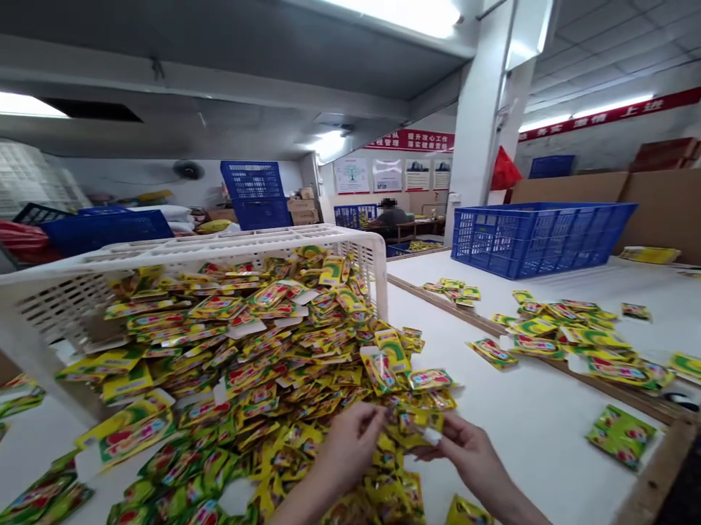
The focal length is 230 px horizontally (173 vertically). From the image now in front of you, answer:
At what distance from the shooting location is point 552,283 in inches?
38.77

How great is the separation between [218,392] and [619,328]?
1.152 metres

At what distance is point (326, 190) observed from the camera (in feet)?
16.670

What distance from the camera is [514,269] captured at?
106.3 cm

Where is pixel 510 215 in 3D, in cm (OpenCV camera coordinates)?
(72.6, -28.4, 99.7)

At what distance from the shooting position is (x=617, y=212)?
3.405 ft

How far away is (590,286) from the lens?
0.881m

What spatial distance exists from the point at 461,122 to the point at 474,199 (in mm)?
729

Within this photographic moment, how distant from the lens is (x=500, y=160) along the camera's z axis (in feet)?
5.320

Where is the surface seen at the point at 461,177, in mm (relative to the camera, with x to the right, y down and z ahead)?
(909, -925, 1821)

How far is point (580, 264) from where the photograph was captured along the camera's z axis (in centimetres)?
119.1

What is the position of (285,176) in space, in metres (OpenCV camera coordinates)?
(-1.526, -2.721, 5.507)

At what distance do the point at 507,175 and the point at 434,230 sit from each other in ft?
9.719

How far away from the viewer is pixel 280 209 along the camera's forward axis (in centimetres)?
245.3

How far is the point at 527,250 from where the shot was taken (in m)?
1.007
